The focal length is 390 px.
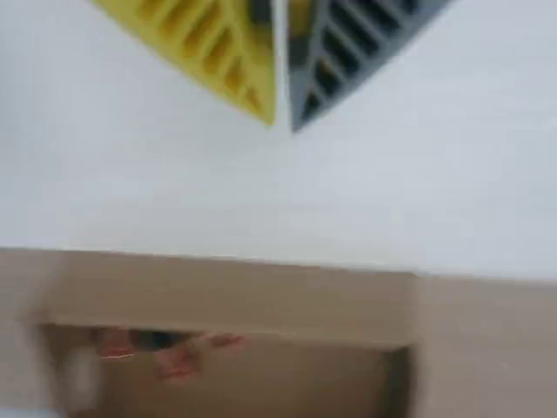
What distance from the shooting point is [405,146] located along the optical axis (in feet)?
0.865

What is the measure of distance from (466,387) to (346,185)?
0.554ft

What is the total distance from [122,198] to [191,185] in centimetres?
5.6

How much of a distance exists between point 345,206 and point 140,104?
6.31 inches

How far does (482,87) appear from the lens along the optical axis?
0.784ft

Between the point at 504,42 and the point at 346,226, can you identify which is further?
the point at 346,226

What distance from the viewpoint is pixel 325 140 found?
26.3cm

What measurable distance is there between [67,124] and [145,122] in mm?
53

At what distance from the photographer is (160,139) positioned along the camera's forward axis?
0.277 m

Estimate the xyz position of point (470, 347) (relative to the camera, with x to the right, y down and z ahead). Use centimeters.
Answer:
(14.4, 10.3, 28.4)

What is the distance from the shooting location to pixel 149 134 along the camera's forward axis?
0.902 ft

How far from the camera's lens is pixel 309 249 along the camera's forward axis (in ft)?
1.056

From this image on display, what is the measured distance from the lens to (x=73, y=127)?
0.887 ft

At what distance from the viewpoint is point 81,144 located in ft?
0.912

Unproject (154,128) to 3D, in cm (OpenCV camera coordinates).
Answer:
(-7.9, -5.2, 27.2)
